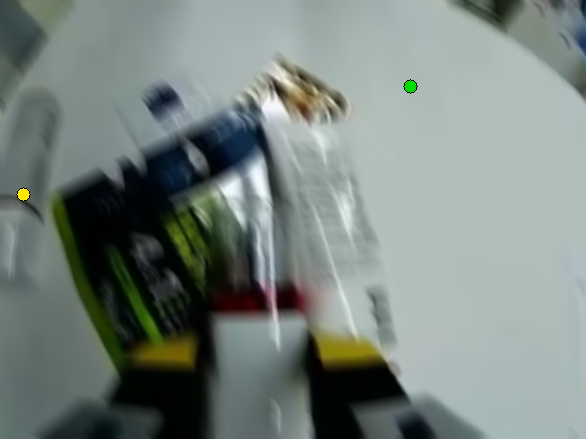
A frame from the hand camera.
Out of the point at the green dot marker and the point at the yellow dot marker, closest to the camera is the point at the yellow dot marker.
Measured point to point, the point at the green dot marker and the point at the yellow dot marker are 30.2 cm apart.
